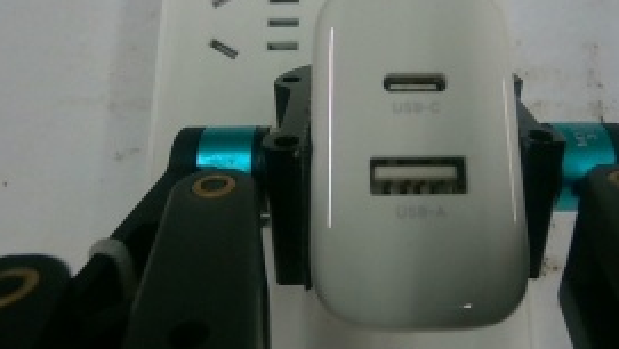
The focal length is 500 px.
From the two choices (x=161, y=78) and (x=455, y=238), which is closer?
(x=455, y=238)

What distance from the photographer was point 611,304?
0.217ft

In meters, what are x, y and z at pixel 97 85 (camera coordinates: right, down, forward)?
(-0.064, -0.027, 0.154)

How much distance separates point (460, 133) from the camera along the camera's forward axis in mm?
79

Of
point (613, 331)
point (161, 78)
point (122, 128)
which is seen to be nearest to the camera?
point (613, 331)

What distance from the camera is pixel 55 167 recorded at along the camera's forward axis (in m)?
0.151

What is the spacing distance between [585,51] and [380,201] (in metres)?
0.108

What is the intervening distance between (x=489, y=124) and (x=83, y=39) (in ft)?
0.430

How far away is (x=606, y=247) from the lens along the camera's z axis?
65 millimetres

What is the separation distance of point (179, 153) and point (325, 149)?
27 mm

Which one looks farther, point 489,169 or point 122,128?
point 122,128

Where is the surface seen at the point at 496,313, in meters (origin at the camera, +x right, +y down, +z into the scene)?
(0.029, 0.021, 0.075)

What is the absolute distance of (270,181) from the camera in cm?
8.5

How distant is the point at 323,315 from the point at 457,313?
3.9 cm

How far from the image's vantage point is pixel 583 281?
0.241 ft

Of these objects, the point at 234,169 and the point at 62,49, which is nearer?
the point at 234,169

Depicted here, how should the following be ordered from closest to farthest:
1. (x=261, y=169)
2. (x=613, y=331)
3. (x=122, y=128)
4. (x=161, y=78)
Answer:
(x=613, y=331)
(x=261, y=169)
(x=161, y=78)
(x=122, y=128)

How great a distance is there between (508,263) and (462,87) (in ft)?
0.096

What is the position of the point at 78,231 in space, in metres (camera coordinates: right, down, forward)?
(-0.064, 0.016, 0.147)

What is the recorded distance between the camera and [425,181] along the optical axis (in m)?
0.079

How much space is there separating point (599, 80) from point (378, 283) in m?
0.111

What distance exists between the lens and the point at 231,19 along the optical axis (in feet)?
0.402

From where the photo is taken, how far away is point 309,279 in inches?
3.70
